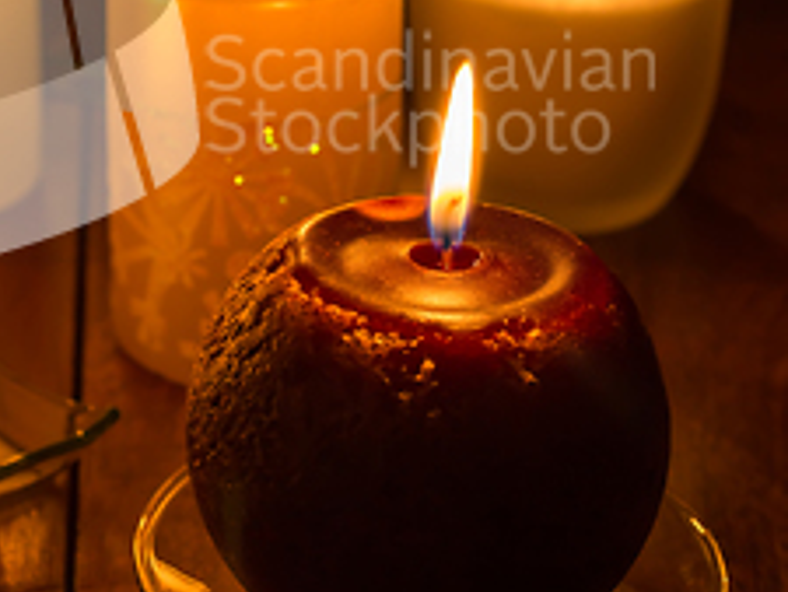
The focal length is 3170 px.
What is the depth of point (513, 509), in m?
0.608
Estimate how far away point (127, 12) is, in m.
0.759
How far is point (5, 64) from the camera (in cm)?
82.8
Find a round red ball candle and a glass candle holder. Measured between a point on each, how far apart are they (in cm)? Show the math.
Round red ball candle: at (429, 436), depth ~ 60.8 cm
Glass candle holder: at (572, 12), depth ~ 81.3 cm
Offset across the image ~ 9.8 cm
Depth offset = 81.3 - 60.8 = 20.5 cm
Total distance = sqrt(offset across the image**2 + depth offset**2) = sqrt(9.8**2 + 20.5**2) = 22.7 cm
